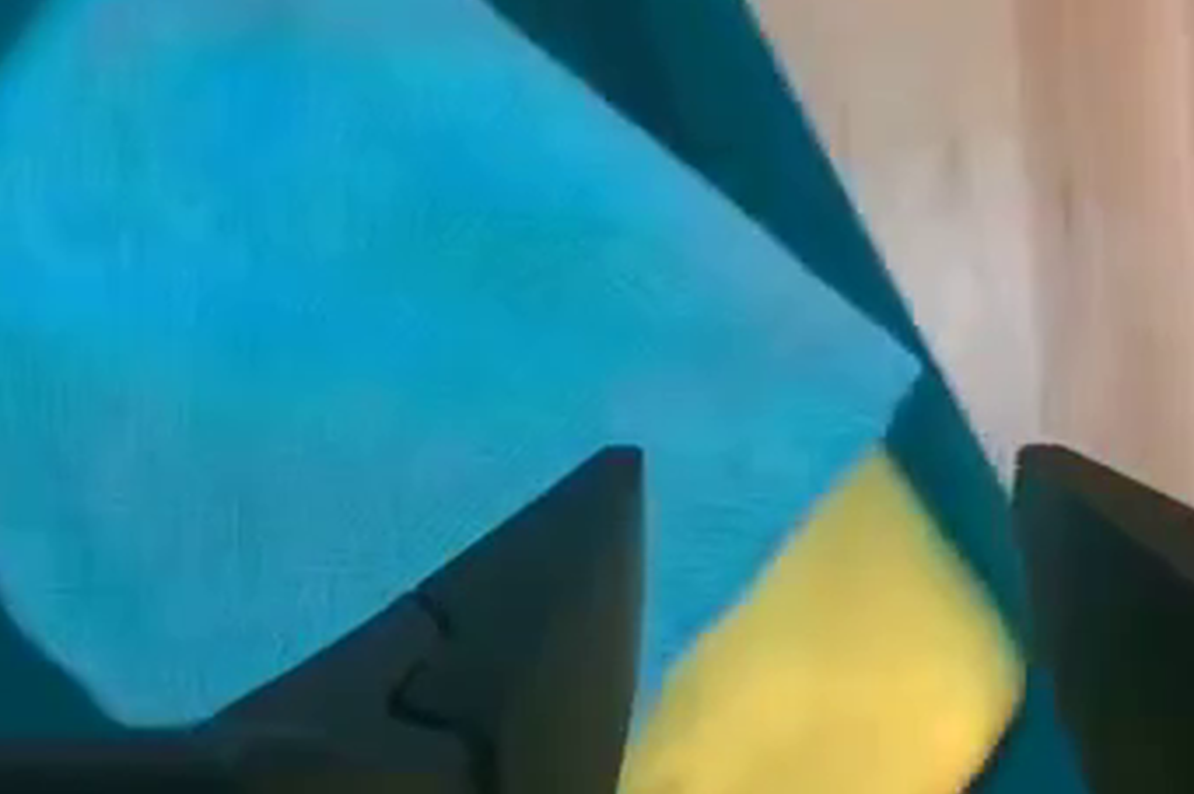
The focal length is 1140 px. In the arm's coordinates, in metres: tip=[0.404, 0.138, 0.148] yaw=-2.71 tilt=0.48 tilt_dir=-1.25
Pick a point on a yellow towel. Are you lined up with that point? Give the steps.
Yellow towel: at (807, 708)
Where the gripper would land: (756, 455)
Gap right in the image ≈ 0.009 m
Gap up in the image ≈ -0.044 m
Image right, in the arm's axes = (cos(yaw), sin(yaw)) = (cos(-2.71), sin(-2.71)) = (-0.908, -0.418)
Image up, in the arm's axes = (-sin(yaw), cos(yaw)) = (0.418, -0.908)
Move = gap right · image right + gap up · image up = 0.009 · (-0.908, -0.418) + (-0.044) · (0.418, -0.908) = (-0.027, 0.036) m
Goal = tip + move = (0.404, 0.138) + (-0.027, 0.036) = (0.377, 0.174) m
Distance to move = √((-0.027)² + 0.036²) = 0.045 m
Lined up (within 0.02 m)? 0.045 ≥ 0.02, so no
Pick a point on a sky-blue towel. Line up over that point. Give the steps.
Sky-blue towel: at (302, 320)
Where the gripper would land: (756, 455)
Gap right in the image ≈ -0.079 m
Gap up in the image ≈ 0.023 m
Image right, in the arm's axes = (cos(yaw), sin(yaw)) = (cos(-2.71), sin(-2.71)) = (-0.908, -0.418)
Image up, in the arm's axes = (-sin(yaw), cos(yaw)) = (0.418, -0.908)
Move = gap right · image right + gap up · image up = -0.079 · (-0.908, -0.418) + 0.023 · (0.418, -0.908) = (0.081, 0.012) m
Goal = tip + move = (0.404, 0.138) + (0.081, 0.012) = (0.485, 0.150) m
Distance to move = √(0.081² + 0.012²) = 0.082 m
Lined up to begin with (within 0.02 m)? 0.082 ≥ 0.02, so no
